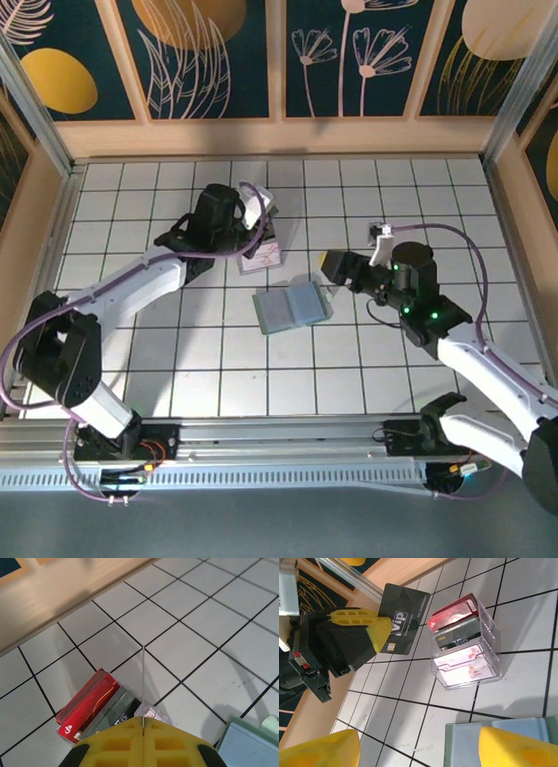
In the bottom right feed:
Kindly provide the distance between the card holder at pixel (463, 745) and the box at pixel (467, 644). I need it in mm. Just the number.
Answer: 148
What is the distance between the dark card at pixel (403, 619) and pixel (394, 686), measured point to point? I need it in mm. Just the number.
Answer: 293
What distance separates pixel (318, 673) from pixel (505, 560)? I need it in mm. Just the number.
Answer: 412
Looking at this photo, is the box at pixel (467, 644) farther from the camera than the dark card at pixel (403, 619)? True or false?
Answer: true
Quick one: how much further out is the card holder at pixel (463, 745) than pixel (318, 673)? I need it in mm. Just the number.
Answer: 112
